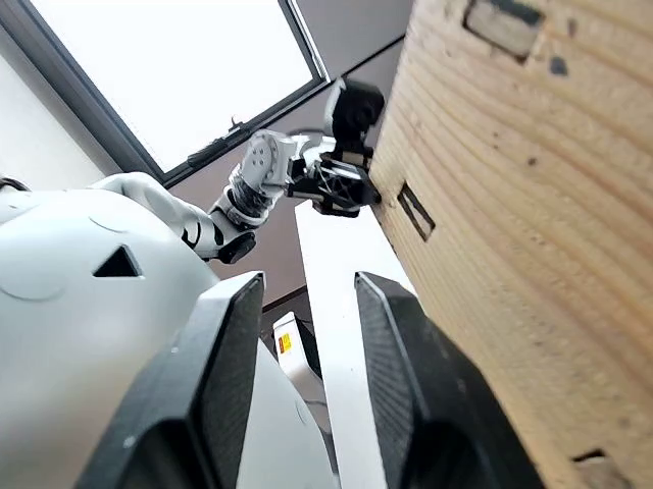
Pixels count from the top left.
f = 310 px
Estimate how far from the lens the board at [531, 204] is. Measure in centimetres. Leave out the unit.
9.5

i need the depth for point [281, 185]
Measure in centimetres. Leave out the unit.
40.7

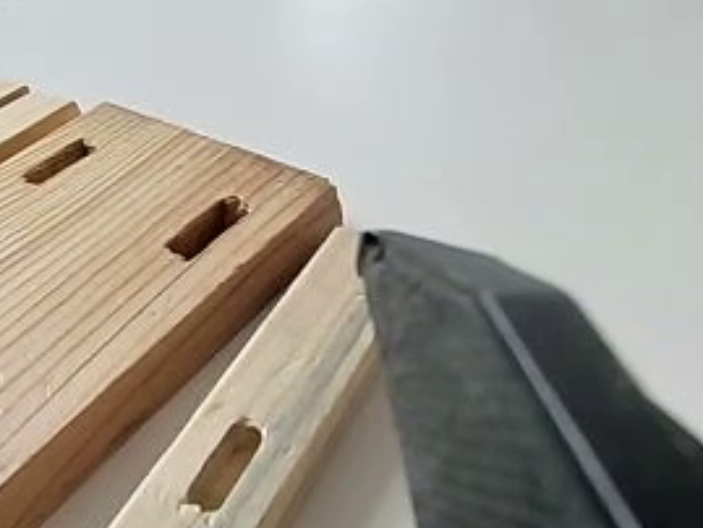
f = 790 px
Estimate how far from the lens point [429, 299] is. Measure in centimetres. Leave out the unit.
8.3

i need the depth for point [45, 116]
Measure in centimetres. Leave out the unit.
32.3

